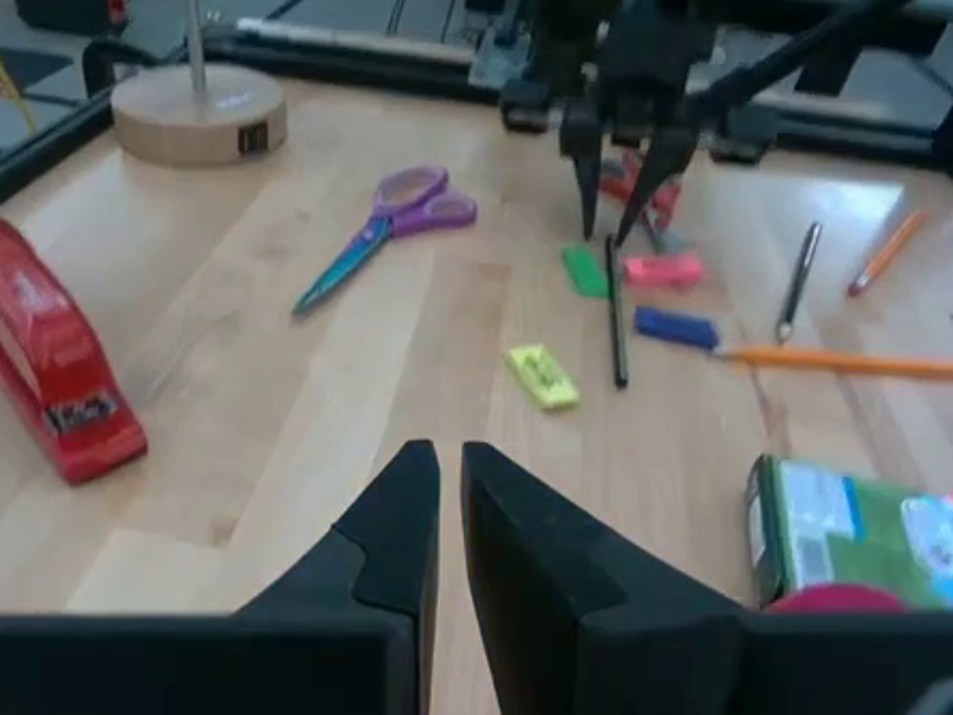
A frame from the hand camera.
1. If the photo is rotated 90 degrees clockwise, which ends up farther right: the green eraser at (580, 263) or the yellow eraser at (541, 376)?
The green eraser
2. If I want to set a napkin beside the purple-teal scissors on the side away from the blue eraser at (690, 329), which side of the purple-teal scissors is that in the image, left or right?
Left
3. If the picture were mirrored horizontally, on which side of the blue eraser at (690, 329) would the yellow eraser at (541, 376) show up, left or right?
Right
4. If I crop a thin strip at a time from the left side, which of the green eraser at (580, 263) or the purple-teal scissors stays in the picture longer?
The green eraser
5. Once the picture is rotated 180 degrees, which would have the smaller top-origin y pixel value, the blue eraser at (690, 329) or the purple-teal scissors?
The blue eraser
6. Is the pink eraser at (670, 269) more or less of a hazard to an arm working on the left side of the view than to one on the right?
Less
